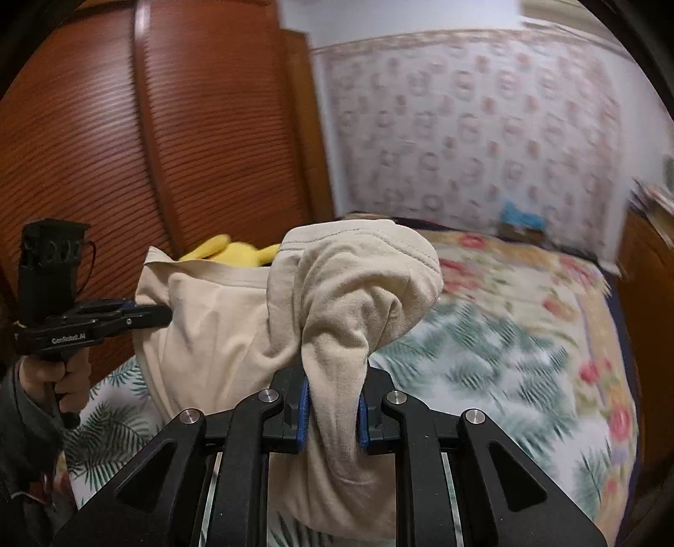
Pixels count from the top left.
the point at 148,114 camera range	579 mm
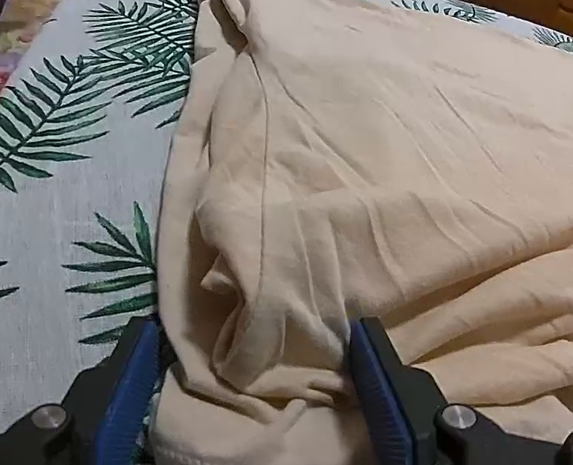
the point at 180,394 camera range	107 mm
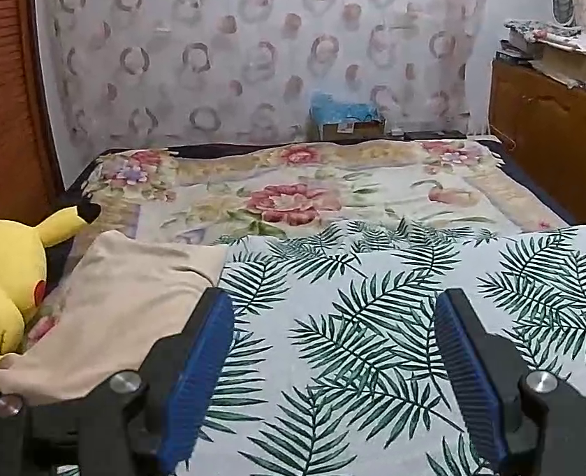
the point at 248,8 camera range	1829 mm
